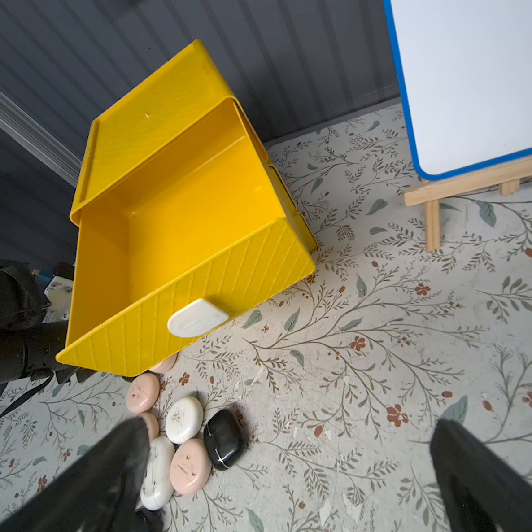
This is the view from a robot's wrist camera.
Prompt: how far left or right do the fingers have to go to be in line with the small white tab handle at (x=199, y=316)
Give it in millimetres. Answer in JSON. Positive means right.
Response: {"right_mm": -67}

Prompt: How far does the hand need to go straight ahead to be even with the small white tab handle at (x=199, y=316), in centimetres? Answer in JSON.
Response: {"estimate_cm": 11.2}

